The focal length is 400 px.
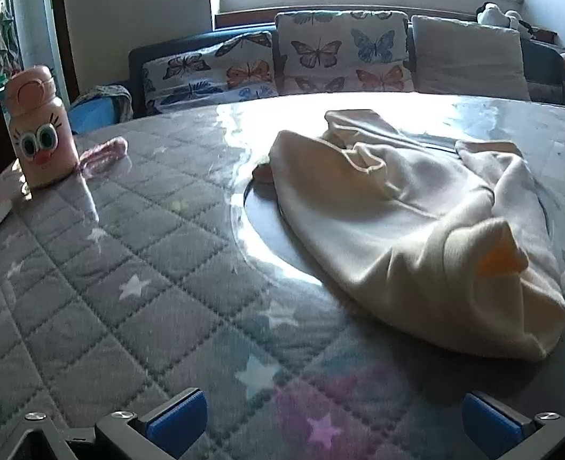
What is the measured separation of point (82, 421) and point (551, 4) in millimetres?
3035

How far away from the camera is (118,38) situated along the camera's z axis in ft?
5.975

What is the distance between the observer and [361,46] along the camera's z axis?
1703 millimetres

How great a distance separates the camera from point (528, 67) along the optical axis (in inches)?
69.01

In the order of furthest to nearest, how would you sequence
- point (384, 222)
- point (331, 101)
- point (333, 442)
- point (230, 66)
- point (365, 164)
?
point (230, 66)
point (331, 101)
point (365, 164)
point (384, 222)
point (333, 442)

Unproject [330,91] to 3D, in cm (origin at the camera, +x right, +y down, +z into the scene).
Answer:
(20.6, -64.7, 176.2)

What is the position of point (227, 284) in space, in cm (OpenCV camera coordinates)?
(-3.6, 3.5, 25.6)

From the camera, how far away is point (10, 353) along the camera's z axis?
0.724 ft

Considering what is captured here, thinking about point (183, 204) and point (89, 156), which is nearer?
point (183, 204)

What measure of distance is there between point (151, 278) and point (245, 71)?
65.53 inches

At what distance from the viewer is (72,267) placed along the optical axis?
0.968 ft

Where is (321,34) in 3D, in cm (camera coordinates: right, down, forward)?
(15.0, -92.3, 169.8)

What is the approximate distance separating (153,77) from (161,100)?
0.154 metres

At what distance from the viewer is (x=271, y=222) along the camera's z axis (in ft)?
1.030

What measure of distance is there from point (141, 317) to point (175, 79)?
172.8cm

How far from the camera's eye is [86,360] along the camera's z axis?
0.211 m

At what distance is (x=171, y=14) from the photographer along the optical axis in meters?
1.801

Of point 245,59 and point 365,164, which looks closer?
point 365,164

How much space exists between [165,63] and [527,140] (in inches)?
66.87

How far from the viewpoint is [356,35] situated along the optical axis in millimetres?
1689

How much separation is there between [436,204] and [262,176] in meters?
0.166

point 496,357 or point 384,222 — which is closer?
point 496,357

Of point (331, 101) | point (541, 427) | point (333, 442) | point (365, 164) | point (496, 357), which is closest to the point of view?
point (541, 427)
